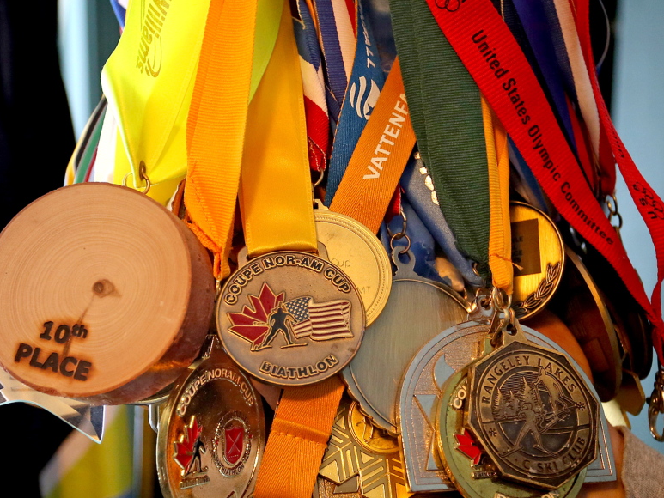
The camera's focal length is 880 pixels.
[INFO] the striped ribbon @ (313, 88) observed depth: 42.4 cm
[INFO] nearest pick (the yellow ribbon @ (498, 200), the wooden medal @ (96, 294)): the wooden medal
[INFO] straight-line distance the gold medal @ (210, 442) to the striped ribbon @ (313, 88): 17.6 cm
